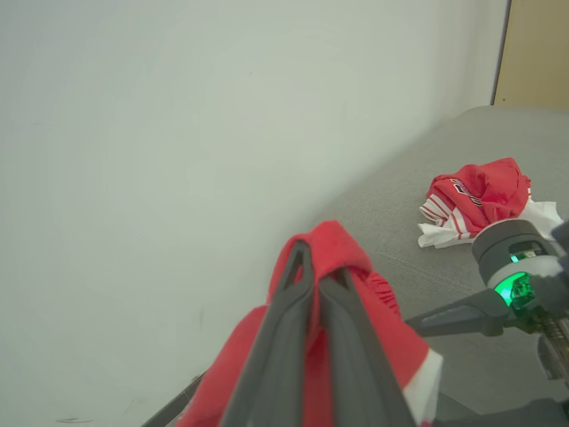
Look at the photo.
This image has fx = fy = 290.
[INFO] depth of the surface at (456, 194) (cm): 38.6
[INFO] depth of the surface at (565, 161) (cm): 54.1
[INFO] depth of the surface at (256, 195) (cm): 59.6
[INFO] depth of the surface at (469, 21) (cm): 100.4
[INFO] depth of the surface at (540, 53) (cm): 106.4
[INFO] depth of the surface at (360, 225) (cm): 51.4
